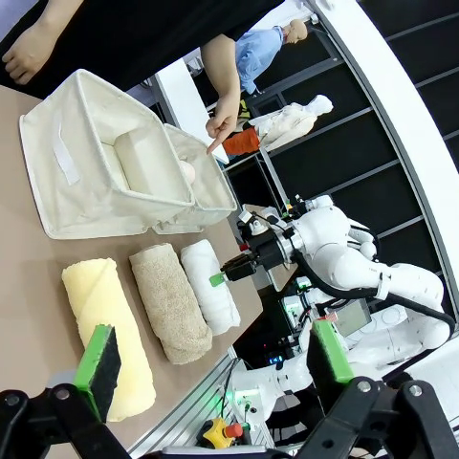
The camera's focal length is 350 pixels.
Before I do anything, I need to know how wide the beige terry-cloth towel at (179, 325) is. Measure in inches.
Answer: 3.5 in
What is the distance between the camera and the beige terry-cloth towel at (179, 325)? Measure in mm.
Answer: 559 mm
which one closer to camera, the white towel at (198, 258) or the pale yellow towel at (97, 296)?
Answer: The pale yellow towel
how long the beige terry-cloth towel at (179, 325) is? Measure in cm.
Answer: 20.4 cm
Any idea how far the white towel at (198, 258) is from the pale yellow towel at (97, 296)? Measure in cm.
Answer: 37.9 cm
